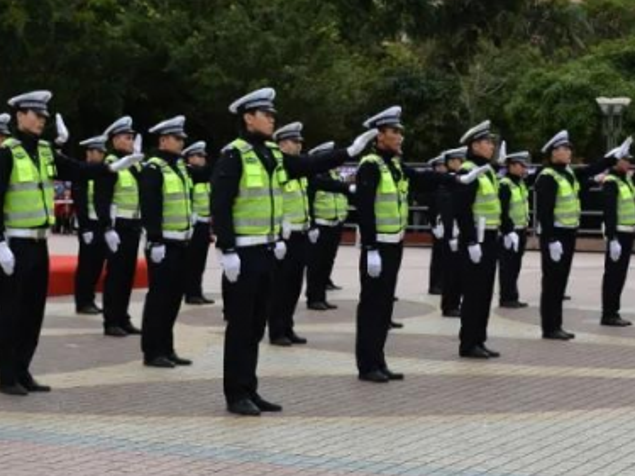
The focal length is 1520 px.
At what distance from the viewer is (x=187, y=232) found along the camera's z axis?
1213 centimetres

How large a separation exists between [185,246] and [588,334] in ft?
16.9

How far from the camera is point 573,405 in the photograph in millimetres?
10633

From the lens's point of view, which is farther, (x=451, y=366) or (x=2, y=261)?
(x=451, y=366)

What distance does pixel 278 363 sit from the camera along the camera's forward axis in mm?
12832

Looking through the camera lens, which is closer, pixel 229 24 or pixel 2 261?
pixel 2 261

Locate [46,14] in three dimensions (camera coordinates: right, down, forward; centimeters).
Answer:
(-664, -548, 3709)

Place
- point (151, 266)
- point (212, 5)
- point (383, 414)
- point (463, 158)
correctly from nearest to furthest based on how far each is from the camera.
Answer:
1. point (383, 414)
2. point (151, 266)
3. point (463, 158)
4. point (212, 5)

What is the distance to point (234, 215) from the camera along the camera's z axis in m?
10.2

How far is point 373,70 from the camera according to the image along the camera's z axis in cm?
4081

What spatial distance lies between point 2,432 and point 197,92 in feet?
90.1

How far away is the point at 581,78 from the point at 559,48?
720cm

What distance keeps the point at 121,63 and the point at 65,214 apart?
471 centimetres

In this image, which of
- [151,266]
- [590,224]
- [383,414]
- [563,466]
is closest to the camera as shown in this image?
[563,466]

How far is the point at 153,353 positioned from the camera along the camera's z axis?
488 inches

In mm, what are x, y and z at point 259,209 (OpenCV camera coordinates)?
(-388, -194, 10229)

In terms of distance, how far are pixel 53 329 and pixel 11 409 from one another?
508cm

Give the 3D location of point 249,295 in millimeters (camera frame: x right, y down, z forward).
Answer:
(-452, 383, 10153)

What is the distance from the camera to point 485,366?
12.8 m

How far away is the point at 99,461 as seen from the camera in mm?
8309

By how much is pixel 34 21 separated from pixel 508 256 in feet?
70.7

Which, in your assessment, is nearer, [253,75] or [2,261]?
[2,261]

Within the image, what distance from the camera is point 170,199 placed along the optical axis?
12.0 metres
